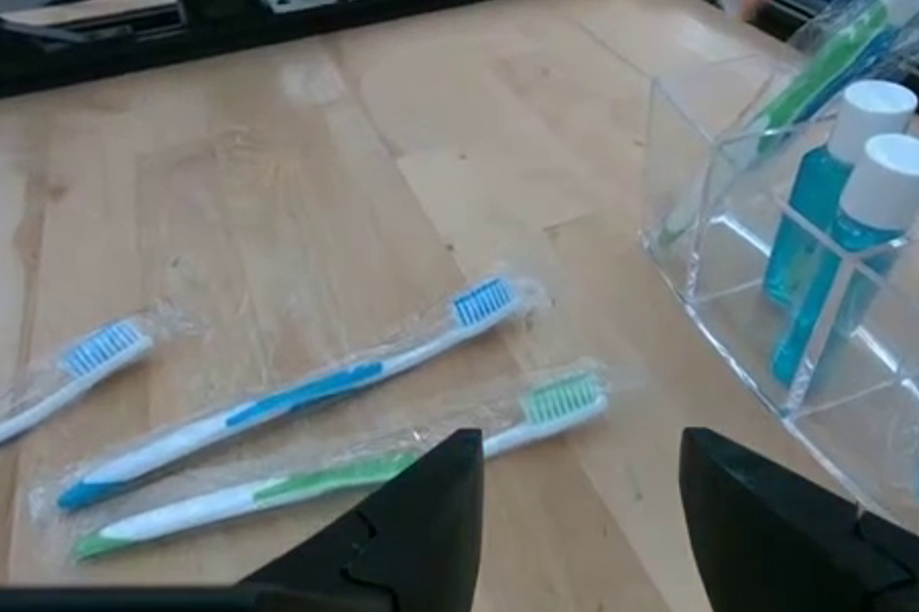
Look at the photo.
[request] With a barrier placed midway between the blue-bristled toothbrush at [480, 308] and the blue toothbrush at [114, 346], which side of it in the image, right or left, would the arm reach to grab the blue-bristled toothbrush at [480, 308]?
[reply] right
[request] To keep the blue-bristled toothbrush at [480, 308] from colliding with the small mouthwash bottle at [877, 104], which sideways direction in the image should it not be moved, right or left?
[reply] right
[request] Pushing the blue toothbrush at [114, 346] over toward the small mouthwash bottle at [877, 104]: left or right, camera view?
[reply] right
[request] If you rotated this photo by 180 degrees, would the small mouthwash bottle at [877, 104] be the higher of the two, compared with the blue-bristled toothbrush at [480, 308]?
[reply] no
